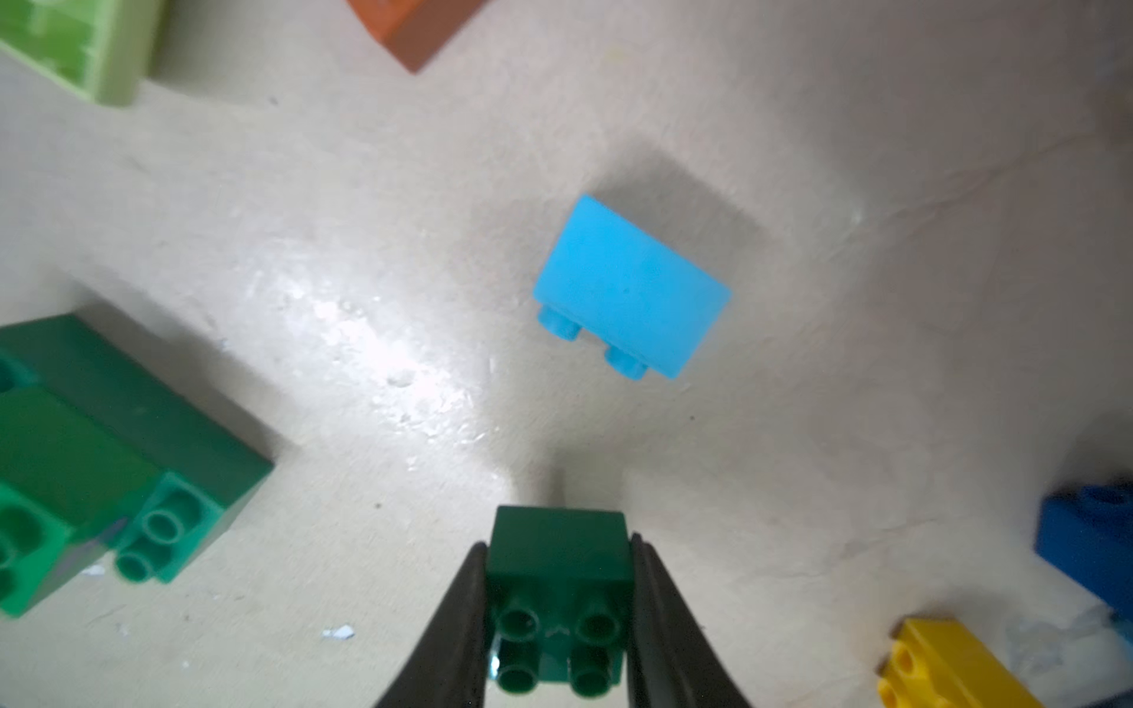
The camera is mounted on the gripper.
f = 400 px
The z-distance from the camera to the light blue brick at pixel (632, 285) is 72 mm.
At its longest, the light blue brick at pixel (632, 285) measures roughly 31 mm.
Of the yellow brick at pixel (957, 665) and the small dark green brick at pixel (559, 588), the one in front from the camera's view is the small dark green brick.
